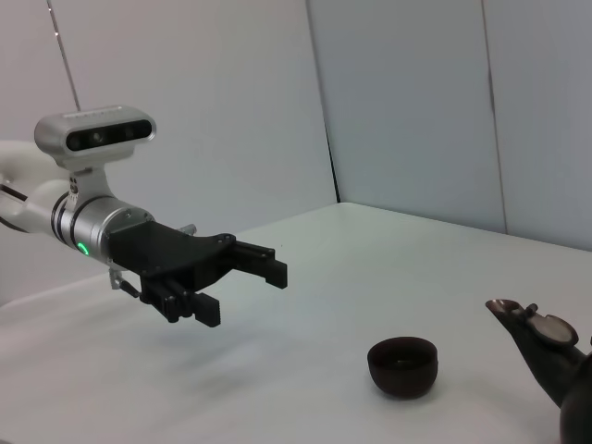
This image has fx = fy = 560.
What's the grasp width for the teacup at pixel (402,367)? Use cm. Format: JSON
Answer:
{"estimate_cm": 4.8}
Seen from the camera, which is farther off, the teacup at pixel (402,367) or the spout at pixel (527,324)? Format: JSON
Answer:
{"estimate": "teacup"}
